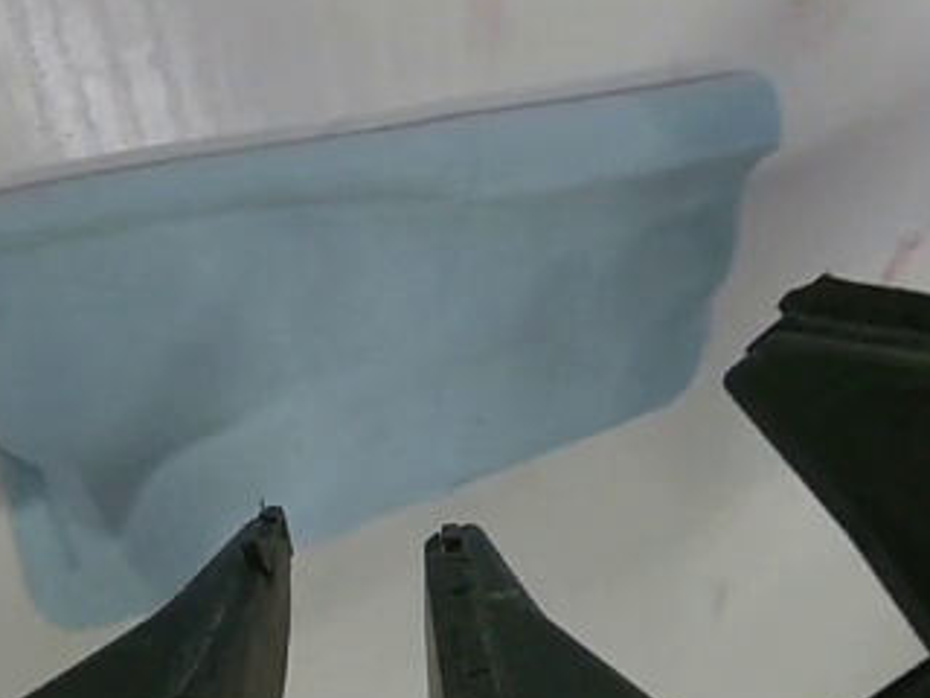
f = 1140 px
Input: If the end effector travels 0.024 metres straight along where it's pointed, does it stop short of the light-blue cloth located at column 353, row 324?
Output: Yes.
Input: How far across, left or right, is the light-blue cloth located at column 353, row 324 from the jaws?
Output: I need to move sideways to line up with the light-blue cloth located at column 353, row 324, and the move is 0.003 metres to the left.
